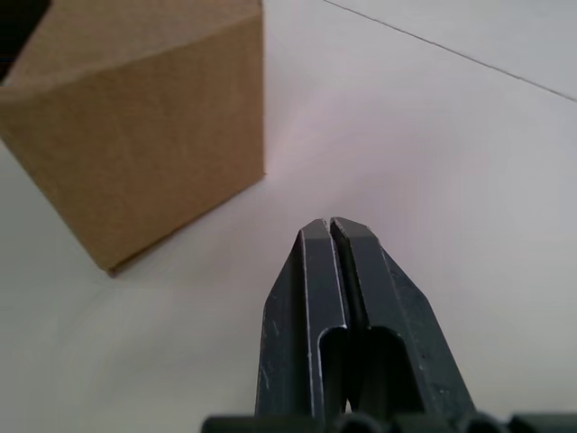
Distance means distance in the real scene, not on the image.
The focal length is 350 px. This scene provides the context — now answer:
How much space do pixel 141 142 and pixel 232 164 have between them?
0.039 metres

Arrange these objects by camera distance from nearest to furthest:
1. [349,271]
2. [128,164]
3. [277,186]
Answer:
[349,271] → [128,164] → [277,186]

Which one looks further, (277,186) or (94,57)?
(277,186)

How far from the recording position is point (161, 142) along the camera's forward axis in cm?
9.9

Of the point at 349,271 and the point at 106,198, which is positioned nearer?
the point at 349,271

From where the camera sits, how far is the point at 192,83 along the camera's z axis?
9.3 cm

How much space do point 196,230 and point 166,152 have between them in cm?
3.8

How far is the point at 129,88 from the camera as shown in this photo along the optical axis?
8.3 centimetres

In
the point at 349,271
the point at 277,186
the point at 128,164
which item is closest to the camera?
the point at 349,271

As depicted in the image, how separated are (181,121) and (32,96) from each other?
0.116 ft

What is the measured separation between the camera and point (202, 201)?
129 millimetres

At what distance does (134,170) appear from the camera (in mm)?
99

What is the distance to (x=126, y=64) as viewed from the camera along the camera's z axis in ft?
0.261

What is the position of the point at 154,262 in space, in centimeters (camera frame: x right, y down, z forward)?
(-4.7, 1.7, 12.3)

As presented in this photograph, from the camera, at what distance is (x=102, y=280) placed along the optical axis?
0.391 feet

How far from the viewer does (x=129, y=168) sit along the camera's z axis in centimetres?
9.7

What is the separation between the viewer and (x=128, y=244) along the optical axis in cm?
11.7

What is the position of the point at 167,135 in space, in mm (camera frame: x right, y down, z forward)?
(-34, -22, 99)

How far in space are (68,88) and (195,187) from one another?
2.04 inches

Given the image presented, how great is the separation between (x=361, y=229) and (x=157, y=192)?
0.066 m

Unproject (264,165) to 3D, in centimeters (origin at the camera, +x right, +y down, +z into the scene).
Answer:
(-1.0, -2.0, 14.2)

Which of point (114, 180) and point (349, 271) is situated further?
point (114, 180)
